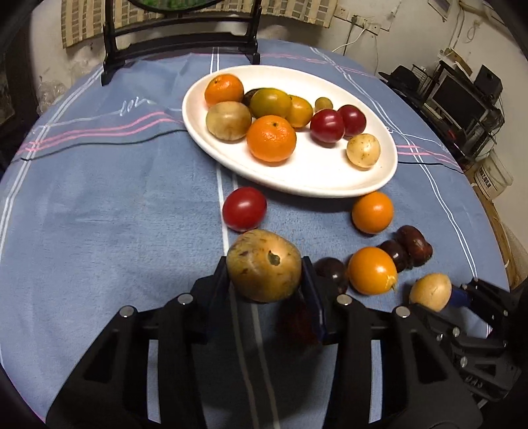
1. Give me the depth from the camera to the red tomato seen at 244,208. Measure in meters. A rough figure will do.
0.13 meters
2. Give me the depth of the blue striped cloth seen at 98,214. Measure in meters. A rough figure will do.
0.13 meters
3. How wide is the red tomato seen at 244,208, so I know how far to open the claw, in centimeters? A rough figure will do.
3 centimeters
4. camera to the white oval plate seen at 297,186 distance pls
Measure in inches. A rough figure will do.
5 inches
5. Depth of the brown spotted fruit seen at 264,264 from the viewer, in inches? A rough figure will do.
4 inches
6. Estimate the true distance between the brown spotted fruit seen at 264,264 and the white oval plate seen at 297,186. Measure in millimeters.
63 millimeters
